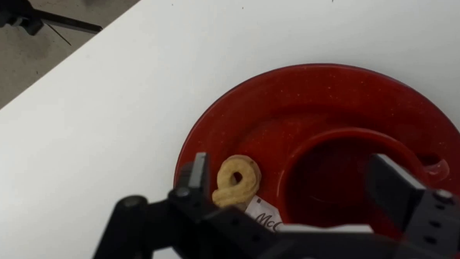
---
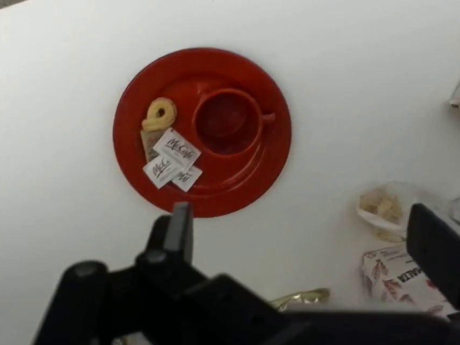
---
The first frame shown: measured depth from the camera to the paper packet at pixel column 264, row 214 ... 278 millimetres.
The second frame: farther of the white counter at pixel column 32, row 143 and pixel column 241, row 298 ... The white counter at pixel column 32, row 143.
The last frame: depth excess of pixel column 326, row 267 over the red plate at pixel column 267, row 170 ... 101 millimetres.
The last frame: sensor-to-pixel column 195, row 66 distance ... 543 millimetres.
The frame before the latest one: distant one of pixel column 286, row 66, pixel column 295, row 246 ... Pixel column 286, row 66.
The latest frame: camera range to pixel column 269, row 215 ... 653 millimetres.
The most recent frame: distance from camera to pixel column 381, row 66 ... 582 millimetres.
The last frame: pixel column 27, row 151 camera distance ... 572 millimetres.
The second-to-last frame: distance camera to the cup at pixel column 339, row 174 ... 246 millimetres.
